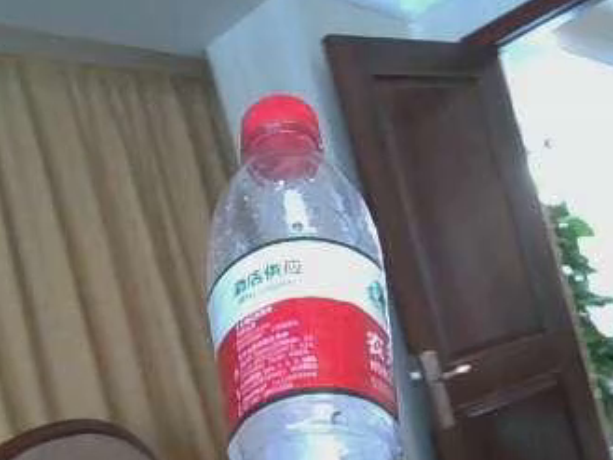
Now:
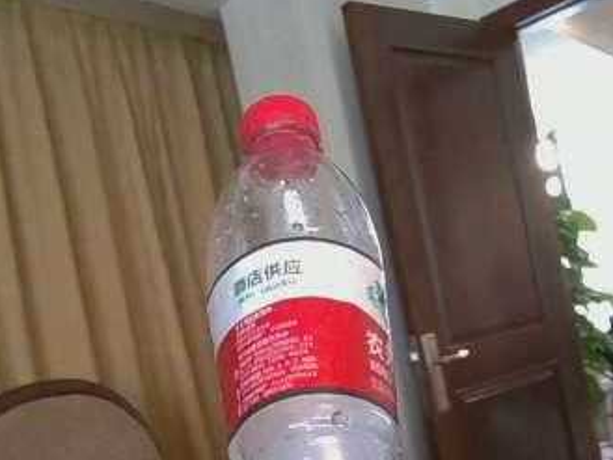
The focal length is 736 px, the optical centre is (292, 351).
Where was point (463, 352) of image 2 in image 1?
[464, 368]
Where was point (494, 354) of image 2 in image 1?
[496, 367]
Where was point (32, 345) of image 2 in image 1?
[43, 388]
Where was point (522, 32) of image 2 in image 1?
[503, 49]
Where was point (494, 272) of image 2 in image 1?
[491, 286]
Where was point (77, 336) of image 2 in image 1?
[86, 375]
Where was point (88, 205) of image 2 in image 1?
[90, 247]
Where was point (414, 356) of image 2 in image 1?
[415, 374]
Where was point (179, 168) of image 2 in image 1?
[178, 204]
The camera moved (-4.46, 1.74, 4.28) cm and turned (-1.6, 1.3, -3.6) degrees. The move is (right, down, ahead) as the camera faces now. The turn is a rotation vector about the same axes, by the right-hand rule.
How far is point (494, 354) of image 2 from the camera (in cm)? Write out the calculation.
Match in image 1: (496, 367)
Lens distortion: small
With the camera's turn undone = (496, 367) rotated by (1.6, -1.3, 3.6) degrees = (477, 359)
Parallax in x = 477 - 494 = -17 px
Pixels from centre = 477 - 292 = 185 px
Depth = (focal length * move right - pixels from centre * move ahead) / parallax = (736 * (-4.46) - 185 * 4.28) / (-17) = (-3282.56 - 791.8) / (-17) = -4074.36 / (-17) = 239.7 cm
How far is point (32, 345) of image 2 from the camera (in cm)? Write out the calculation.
Match in image 1: (43, 388)
Lens distortion: small
With the camera's turn undone = (43, 388) rotated by (1.6, -1.3, 3.6) degrees = (23, 351)
Parallax in x = 23 - 32 = -9 px, too small to triangulate
Depth: about 233.3 cm
